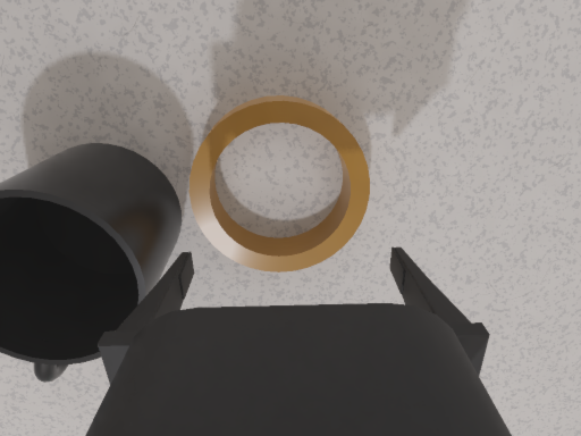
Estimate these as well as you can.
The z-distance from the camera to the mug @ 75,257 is 241 mm.
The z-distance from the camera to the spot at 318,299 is 268 mm.
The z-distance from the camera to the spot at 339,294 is 268 mm.
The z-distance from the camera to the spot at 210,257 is 251 mm.
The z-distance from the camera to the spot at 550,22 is 207 mm.
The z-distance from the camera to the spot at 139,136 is 218 mm.
